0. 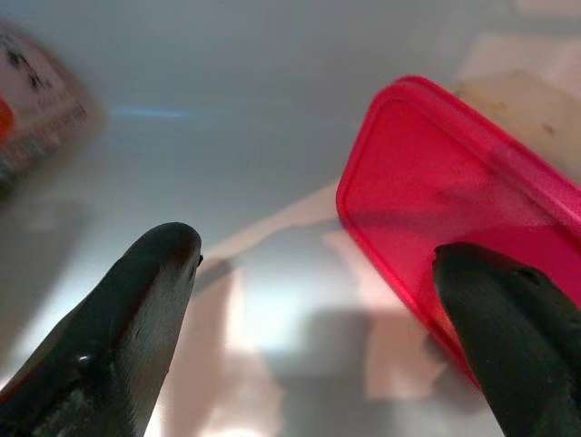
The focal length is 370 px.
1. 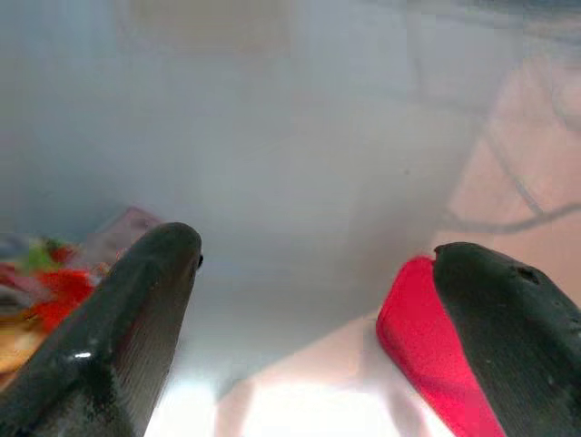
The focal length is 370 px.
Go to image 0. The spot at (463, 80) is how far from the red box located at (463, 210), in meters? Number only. 0.080
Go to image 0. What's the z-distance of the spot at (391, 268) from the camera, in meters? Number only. 0.136
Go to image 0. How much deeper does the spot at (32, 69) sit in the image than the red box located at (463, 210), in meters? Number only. 0.029
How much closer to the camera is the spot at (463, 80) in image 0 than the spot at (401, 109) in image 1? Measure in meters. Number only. 0.046
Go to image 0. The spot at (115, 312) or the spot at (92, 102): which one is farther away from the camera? spot at (92, 102)
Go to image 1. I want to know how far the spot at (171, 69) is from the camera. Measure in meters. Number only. 0.183
